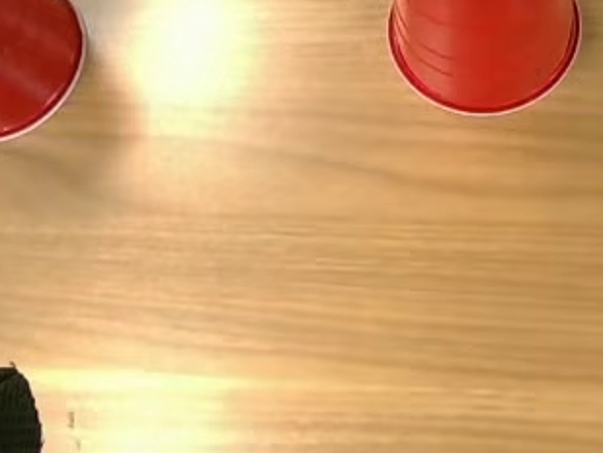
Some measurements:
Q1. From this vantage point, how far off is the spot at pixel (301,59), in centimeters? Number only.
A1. 39.3

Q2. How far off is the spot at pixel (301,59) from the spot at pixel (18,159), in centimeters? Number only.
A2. 16.0

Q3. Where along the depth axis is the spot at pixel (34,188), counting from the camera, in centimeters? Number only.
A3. 41.5

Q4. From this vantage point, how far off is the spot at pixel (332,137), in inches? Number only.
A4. 15.0

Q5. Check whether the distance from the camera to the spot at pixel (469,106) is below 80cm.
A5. yes

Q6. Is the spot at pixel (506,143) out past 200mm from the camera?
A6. yes

